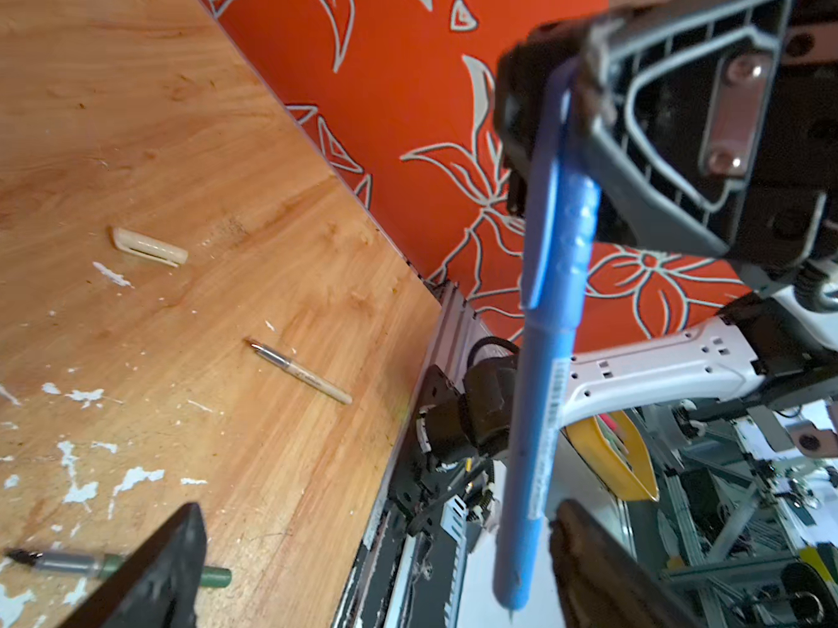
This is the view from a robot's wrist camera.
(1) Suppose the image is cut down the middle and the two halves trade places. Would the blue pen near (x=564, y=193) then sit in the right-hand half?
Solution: no
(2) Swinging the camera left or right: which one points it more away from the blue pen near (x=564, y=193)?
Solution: left
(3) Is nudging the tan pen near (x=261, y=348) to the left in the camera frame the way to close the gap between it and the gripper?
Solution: no
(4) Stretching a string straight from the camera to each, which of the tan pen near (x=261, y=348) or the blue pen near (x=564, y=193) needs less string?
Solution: the blue pen
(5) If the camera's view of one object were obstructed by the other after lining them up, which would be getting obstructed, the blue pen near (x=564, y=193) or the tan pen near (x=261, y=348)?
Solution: the tan pen
